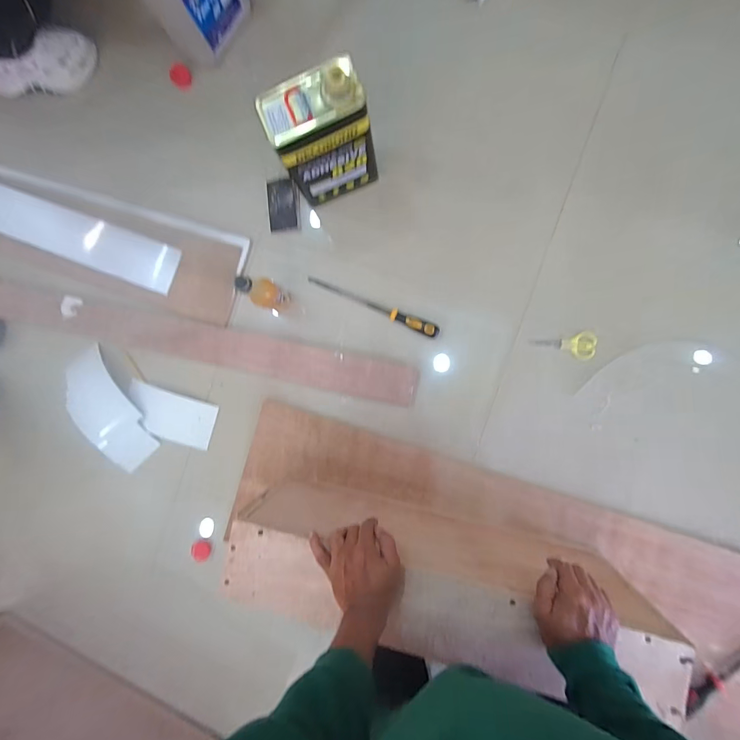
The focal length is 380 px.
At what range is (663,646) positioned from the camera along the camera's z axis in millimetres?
498

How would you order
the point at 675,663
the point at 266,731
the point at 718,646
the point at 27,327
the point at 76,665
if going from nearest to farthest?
1. the point at 266,731
2. the point at 675,663
3. the point at 718,646
4. the point at 76,665
5. the point at 27,327

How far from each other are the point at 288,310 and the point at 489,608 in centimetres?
63.8

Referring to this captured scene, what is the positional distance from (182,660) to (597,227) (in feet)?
4.15

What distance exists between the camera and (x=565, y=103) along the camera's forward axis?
2.672 ft

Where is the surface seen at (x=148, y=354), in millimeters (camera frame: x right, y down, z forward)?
(-504, -35, 864)

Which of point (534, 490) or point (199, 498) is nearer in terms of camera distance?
point (534, 490)

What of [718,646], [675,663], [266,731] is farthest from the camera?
[718,646]

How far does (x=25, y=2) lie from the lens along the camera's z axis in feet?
2.47

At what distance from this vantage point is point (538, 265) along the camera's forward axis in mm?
782

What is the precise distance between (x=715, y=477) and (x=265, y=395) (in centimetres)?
94.9

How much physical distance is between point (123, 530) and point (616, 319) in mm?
1201

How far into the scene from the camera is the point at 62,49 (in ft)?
2.75

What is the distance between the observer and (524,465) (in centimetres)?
79.1

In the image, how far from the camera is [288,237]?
0.83m

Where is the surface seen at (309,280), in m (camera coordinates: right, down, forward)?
(-0.132, -0.197, 0.835)

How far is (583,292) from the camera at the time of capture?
2.553 feet

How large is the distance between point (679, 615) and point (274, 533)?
77.4 centimetres

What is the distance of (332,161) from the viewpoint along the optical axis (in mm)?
688

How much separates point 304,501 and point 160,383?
0.45 metres

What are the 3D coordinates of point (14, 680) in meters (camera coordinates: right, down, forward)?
(-0.718, 0.627, 0.767)

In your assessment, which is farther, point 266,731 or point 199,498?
point 199,498

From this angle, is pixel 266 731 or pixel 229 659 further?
pixel 229 659
